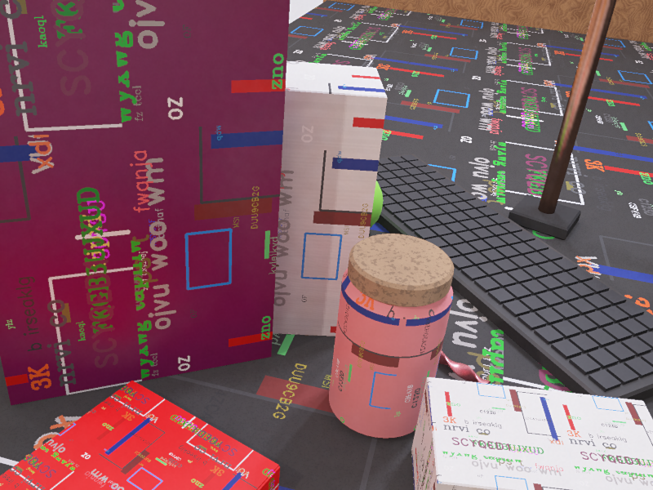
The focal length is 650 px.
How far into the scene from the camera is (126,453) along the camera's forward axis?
0.372m

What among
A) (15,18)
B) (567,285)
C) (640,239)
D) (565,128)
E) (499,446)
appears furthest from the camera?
(640,239)

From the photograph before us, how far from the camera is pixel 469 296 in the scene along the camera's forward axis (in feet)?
1.860

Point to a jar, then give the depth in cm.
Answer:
(388, 332), 37.5 cm

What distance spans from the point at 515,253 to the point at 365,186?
237 millimetres

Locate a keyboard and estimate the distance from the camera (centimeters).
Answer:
(524, 283), 57.4 centimeters

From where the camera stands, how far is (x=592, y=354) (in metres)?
0.494

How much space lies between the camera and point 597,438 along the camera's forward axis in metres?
0.354

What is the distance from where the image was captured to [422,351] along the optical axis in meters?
0.387

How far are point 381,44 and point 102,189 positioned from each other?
1144mm

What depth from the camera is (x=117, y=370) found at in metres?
0.439

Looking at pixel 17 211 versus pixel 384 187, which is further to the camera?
pixel 384 187

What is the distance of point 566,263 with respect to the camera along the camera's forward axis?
0.612m

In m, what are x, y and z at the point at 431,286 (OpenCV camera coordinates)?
(0.060, 0.023, 0.367)

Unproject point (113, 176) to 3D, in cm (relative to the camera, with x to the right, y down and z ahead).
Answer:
(-12.2, -3.9, 37.1)

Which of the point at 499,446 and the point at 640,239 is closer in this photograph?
the point at 499,446

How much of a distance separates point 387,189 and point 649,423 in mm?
408

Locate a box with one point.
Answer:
(324,188)

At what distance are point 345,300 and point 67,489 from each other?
18.5cm

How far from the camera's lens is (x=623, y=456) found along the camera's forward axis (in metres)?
0.344
